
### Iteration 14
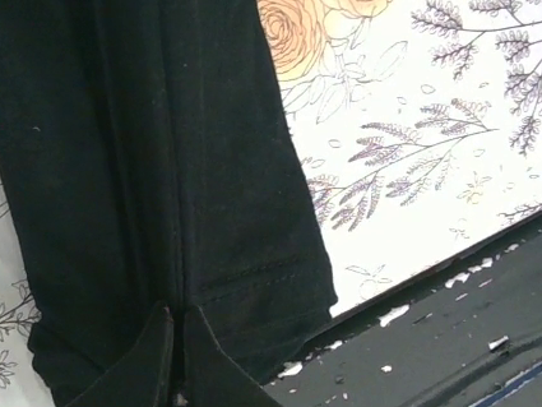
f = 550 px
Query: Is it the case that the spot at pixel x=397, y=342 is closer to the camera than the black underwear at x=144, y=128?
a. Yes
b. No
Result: b
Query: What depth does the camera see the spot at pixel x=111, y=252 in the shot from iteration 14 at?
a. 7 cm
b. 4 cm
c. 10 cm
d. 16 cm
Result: d
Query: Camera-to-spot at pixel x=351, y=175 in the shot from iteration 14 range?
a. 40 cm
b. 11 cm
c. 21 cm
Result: c

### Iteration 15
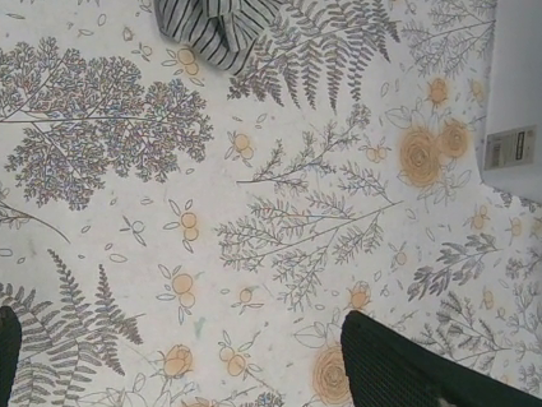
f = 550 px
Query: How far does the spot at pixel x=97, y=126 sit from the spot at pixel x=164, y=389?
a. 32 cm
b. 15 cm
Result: b

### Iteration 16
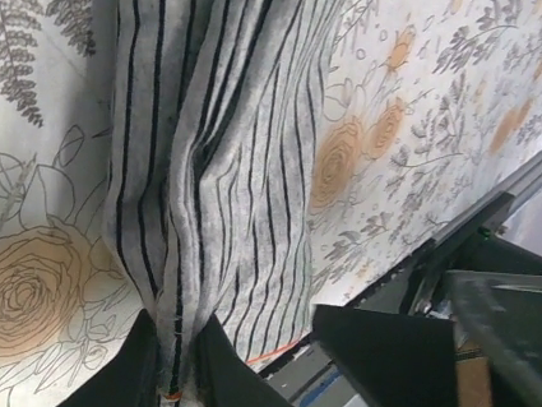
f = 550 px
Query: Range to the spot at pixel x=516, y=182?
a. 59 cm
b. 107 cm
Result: a

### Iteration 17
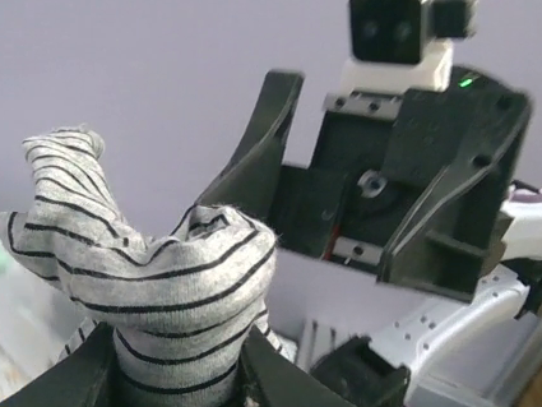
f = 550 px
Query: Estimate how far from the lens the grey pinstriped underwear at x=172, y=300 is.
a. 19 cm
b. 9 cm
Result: b
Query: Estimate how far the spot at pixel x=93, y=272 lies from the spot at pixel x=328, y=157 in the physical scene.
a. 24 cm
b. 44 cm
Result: a
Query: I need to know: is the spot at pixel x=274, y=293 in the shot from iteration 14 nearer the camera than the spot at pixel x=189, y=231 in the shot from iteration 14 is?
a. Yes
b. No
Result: b
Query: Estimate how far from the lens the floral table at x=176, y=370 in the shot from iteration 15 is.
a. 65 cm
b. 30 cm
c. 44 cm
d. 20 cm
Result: b
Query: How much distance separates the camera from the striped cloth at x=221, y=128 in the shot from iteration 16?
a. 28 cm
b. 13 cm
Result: b
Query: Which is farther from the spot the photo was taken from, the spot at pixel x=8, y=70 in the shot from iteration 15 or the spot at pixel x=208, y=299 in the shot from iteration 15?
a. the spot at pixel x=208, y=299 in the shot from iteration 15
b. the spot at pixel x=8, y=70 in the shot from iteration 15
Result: a
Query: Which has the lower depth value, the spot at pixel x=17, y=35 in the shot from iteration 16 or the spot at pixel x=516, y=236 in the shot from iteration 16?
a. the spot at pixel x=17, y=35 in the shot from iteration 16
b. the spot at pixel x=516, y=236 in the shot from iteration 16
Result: a
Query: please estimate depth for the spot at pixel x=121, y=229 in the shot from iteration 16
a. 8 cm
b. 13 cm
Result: b
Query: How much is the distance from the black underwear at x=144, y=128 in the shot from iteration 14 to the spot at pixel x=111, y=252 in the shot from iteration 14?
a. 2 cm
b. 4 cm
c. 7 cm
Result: b
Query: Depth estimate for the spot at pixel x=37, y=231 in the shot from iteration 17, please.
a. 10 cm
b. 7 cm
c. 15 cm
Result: a
